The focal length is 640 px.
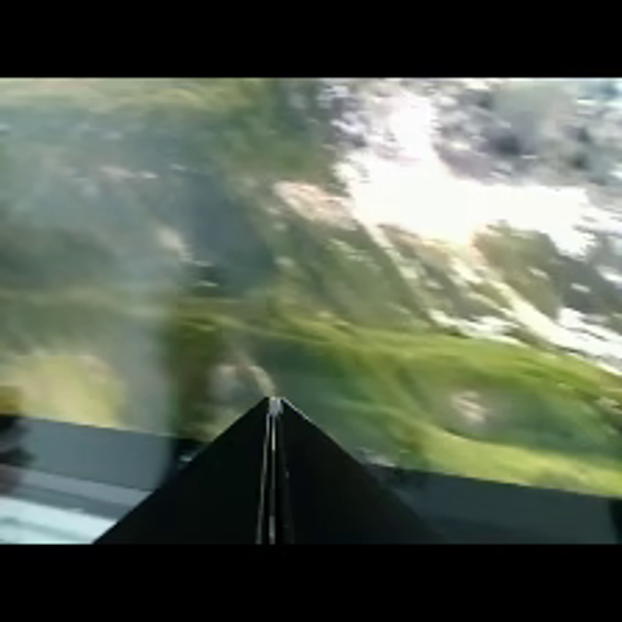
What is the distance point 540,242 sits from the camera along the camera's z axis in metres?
0.33

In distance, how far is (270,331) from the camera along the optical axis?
39.1cm

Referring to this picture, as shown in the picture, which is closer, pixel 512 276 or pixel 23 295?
pixel 512 276

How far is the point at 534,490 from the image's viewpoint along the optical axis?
0.33 metres

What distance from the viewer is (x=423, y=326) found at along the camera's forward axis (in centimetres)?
35.2

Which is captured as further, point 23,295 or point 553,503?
point 23,295

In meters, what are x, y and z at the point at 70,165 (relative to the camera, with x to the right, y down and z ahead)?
(-0.144, -0.130, 0.460)

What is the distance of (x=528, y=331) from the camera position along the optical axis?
32.7cm

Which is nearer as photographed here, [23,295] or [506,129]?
[506,129]

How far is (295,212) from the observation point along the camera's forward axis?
385 mm

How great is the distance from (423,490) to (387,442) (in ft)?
0.10

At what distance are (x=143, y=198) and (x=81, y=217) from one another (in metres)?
0.05

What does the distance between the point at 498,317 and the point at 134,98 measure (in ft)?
0.93

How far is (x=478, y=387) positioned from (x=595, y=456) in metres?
0.06

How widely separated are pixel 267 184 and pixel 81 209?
0.14 meters

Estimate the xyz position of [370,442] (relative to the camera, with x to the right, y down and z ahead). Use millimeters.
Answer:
(58, 56, 365)

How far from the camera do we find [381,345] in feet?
1.19

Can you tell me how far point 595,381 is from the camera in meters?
0.31

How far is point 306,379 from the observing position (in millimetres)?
382

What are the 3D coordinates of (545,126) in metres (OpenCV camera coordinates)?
(0.140, -0.111, 0.324)

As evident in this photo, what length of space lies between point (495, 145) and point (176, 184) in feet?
0.66
